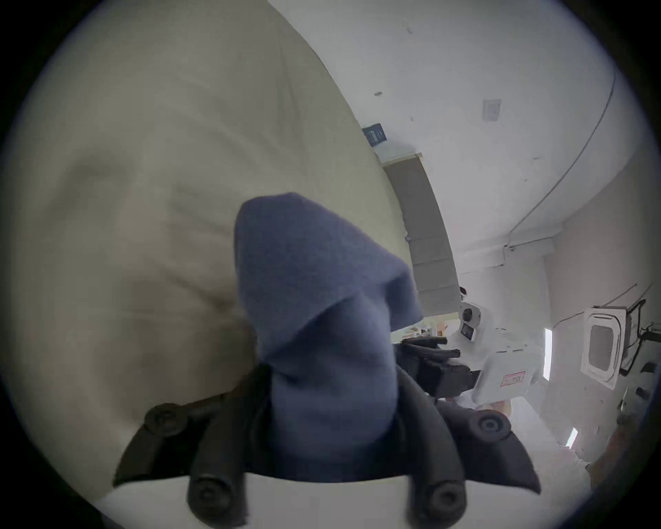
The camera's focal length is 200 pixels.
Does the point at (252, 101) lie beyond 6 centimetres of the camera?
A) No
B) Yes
B) Yes
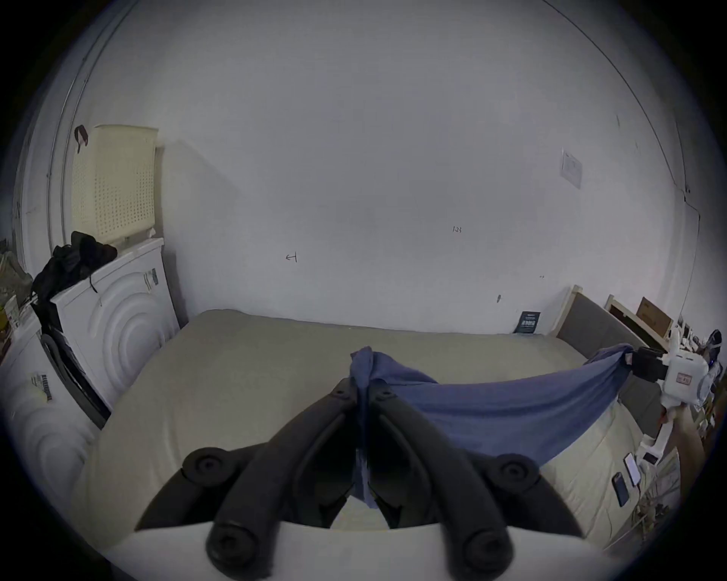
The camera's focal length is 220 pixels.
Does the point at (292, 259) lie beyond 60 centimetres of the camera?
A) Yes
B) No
A) Yes
